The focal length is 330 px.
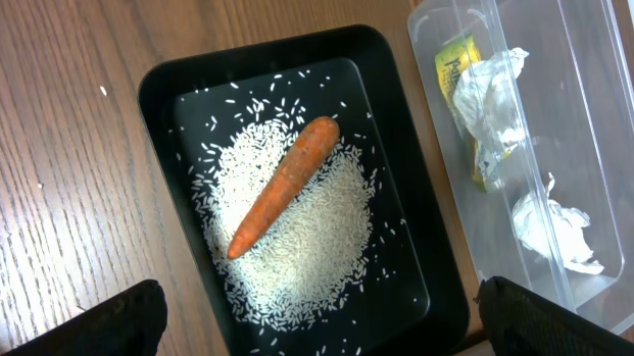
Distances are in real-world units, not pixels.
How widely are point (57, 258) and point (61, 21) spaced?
16.0cm

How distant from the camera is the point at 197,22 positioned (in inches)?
10.00

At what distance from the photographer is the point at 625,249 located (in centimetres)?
30.0

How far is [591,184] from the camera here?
0.310 meters

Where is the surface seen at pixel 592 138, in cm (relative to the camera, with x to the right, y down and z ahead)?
(25.4, -3.7, 30.0)

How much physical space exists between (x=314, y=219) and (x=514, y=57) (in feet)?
0.624

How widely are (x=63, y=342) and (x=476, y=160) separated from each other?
0.296 meters

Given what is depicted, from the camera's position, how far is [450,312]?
0.940 ft

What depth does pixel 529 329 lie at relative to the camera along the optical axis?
7.4 centimetres

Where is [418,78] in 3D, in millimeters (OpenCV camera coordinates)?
(97, -96, 317)

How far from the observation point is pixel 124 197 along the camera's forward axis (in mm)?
234

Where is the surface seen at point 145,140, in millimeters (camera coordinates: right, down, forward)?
(-124, -27, 239)

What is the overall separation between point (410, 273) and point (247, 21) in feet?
0.851

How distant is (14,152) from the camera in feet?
0.704

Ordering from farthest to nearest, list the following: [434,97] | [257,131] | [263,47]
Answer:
[434,97], [257,131], [263,47]

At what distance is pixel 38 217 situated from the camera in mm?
217

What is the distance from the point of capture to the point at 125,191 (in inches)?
9.22

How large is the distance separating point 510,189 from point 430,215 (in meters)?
0.065

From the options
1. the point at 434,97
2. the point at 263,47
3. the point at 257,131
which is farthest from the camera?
the point at 434,97

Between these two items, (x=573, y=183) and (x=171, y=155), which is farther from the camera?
(x=573, y=183)

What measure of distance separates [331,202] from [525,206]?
0.150 metres

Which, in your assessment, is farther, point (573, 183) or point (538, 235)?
point (573, 183)

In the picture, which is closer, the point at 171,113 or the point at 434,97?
the point at 171,113
